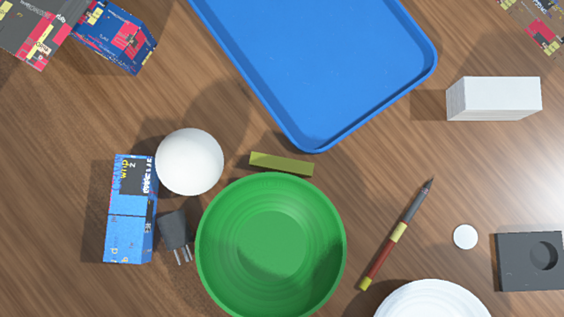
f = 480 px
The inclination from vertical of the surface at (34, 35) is 66°.
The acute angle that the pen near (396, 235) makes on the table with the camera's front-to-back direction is 31°.
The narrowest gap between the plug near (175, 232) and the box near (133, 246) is 0.2 inches.
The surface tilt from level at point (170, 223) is 0°.
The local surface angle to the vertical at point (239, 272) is 53°.
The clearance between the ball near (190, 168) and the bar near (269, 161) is 1.0 inches.
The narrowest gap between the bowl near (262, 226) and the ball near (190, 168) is 0.4 inches.
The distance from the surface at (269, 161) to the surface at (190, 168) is 3.3 inches.
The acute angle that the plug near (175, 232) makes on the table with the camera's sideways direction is 68°.
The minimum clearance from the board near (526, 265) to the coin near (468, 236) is 0.7 inches.
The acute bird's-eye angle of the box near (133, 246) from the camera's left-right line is 86°.
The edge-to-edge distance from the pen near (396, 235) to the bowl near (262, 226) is 1.5 inches.
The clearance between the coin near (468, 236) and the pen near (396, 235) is 1.7 inches.
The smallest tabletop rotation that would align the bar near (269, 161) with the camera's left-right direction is 11°.
